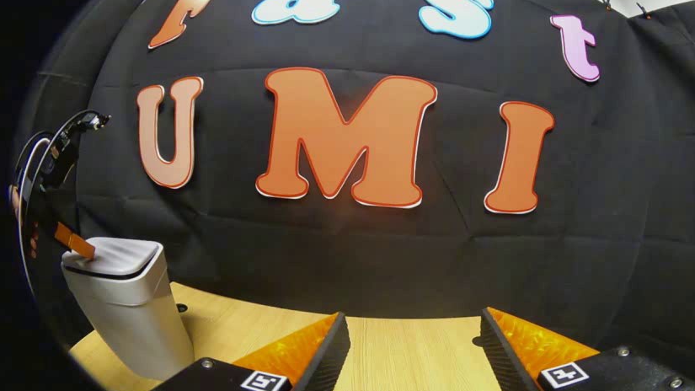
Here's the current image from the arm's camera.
Prompt: Estimate depth: the wooden table at (420, 390). Give it in cm. Tell me briefly.
Response: About 39.4 cm from the camera.

Prompt: Let me check the distance from point (504, 195) to the wooden table at (420, 390). Give it in cm. Tell me briefly.
Response: Around 52.8 cm.

Prompt: depth from camera for point (504, 195)
Give it in cm. Answer in a sentence.
Response: I'd say 54.6 cm.

Prompt: Please report the distance between the lens and point (300, 226). Give it in cm. Tell me briefly.
Response: Depth: 60.5 cm.

Prompt: How far into the scene is point (350, 199), counting from the camera in cm? Tell me briefly.
Response: Somewhere near 57.6 cm.

Prompt: Quick one: point (531, 376) nearer the lens than point (430, 356)? Reply YES or NO.
Response: YES.

